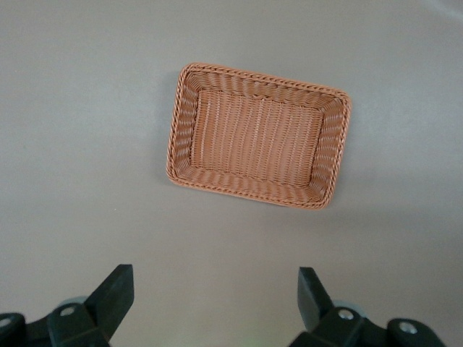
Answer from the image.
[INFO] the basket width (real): 34.4 cm.
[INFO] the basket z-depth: 61.9 cm.
